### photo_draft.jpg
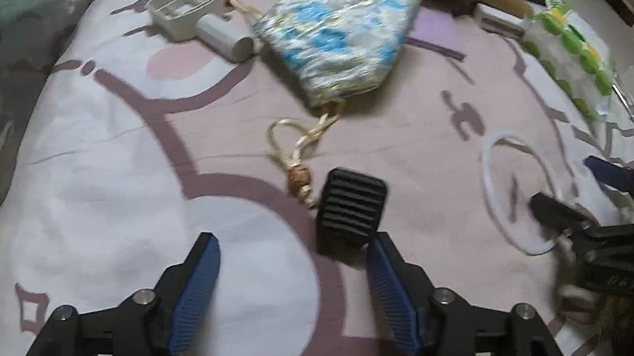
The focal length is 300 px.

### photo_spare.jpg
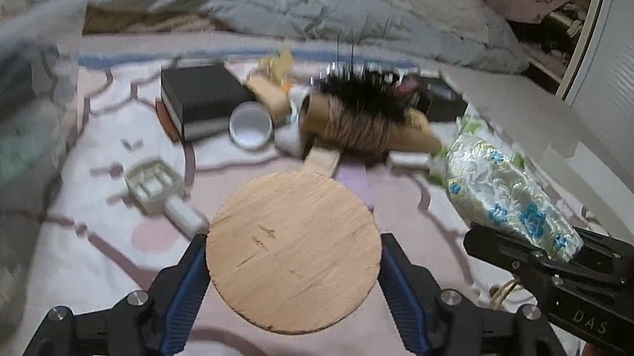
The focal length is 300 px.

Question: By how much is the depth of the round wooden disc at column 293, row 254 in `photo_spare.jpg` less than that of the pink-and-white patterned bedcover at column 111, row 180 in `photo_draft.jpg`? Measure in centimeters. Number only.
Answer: 3.1

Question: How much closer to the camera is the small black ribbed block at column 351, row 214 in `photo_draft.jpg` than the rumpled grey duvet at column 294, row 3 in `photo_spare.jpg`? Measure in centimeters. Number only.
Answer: 61.8

